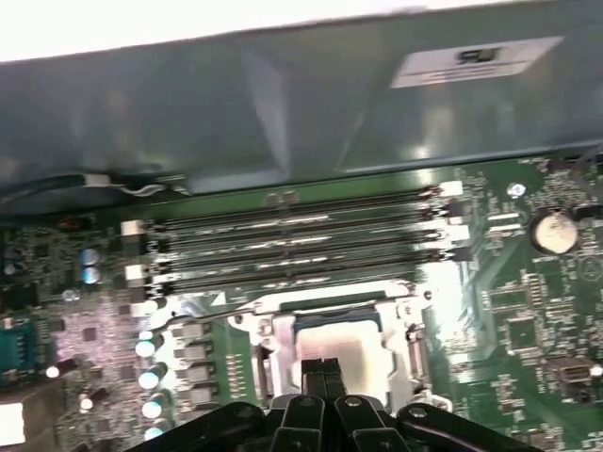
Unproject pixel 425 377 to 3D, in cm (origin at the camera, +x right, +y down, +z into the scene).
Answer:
(6.0, 7.1, 17.9)

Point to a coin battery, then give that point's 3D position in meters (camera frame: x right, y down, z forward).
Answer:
(553, 230), at (0.125, 0.000, 0.182)

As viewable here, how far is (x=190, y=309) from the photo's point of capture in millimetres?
185

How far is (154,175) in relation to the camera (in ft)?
0.509

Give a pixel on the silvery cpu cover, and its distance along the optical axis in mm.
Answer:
[276, 330], 179 mm

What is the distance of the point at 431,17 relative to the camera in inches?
2.37

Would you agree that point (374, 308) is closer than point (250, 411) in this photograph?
No

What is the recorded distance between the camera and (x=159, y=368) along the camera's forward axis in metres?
0.181

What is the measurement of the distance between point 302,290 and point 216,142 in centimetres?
9.2

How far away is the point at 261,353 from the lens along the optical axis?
180 millimetres

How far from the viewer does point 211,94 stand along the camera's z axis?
8.4 centimetres

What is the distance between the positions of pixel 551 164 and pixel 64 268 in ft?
0.826

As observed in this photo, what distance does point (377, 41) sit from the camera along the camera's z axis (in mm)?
67

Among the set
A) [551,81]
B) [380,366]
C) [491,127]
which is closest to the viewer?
[551,81]

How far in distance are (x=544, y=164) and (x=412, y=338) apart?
112 millimetres

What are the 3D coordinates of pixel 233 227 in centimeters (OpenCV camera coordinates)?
(-3.3, -0.1, 18.5)

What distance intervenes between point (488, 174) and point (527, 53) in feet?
0.401

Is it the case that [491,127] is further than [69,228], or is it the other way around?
[69,228]

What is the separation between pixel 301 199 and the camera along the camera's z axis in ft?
0.612
